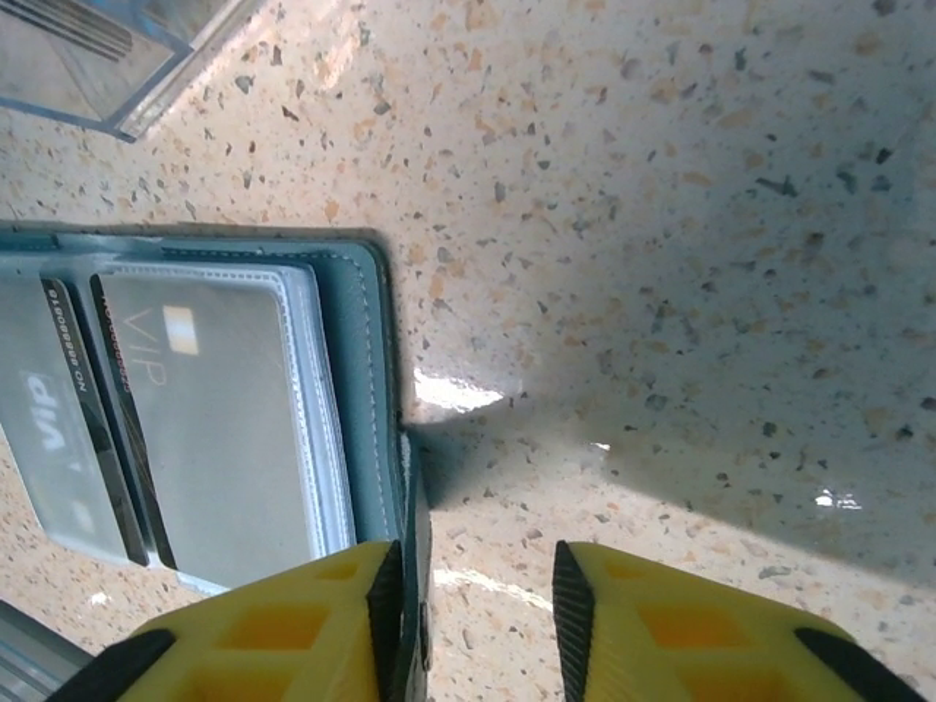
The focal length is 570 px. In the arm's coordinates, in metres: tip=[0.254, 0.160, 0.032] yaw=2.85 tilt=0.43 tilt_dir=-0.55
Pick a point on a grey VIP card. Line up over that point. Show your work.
Grey VIP card: pixel (53, 420)
Going straight down, the gripper lands at: (530, 487)
Gap right in the image ~ -0.138 m
Gap up in the image ~ -0.007 m, ignoring height (the point only appears above the landing spot because of the viewpoint)
Image right, in the arm's axes = (cos(yaw), sin(yaw)) = (cos(2.85), sin(2.85)) = (-0.958, 0.287)
Image up, in the arm's axes = (-sin(yaw), cos(yaw)) = (-0.287, -0.958)
Move = gap right * image right + gap up * image up = -0.138 * (-0.958, 0.287) + (-0.007) * (-0.287, -0.958) = (0.134, -0.033) m
Goal = tip + move = (0.254, 0.160) + (0.134, -0.033) = (0.388, 0.127) m
Length of the move = sqrt(0.134**2 + (-0.033)**2) = 0.138 m
Lined up before the move (within 0.02 m)? 0.138 >= 0.02, so no
